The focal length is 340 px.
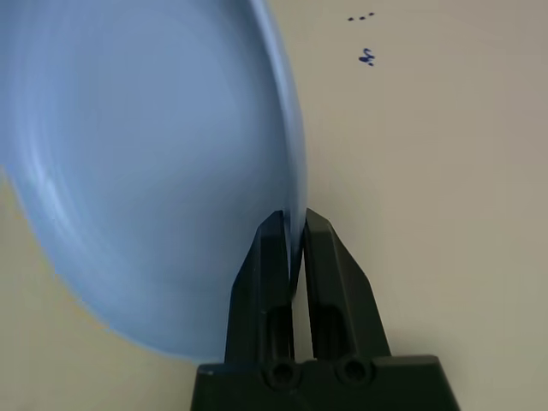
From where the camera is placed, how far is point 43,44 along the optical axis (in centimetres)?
15.4

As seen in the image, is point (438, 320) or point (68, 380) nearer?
point (438, 320)

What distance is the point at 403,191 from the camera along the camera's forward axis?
0.475ft

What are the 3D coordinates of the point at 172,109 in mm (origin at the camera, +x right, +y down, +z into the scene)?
(-42, -42, 146)

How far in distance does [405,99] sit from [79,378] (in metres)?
0.232

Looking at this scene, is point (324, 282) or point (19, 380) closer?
point (324, 282)

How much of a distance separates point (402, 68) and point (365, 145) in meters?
0.041

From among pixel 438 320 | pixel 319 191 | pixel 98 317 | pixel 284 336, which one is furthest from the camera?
pixel 98 317

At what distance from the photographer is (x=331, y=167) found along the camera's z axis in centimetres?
16.0

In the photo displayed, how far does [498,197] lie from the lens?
131 millimetres

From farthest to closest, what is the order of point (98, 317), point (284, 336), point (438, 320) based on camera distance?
point (98, 317)
point (438, 320)
point (284, 336)

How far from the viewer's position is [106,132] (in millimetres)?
162

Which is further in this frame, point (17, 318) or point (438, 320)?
point (17, 318)

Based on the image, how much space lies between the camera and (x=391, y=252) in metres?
0.142

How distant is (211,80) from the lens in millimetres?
137

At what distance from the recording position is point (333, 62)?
0.560 feet

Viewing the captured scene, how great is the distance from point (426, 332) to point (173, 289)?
114mm

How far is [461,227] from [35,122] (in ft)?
0.672

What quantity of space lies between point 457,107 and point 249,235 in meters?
0.105

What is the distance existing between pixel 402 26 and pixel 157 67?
11.6cm

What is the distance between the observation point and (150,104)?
0.149 metres

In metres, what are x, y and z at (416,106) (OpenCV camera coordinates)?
(0.066, -0.044, 0.150)

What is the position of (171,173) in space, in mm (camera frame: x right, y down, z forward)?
(-45, -15, 155)
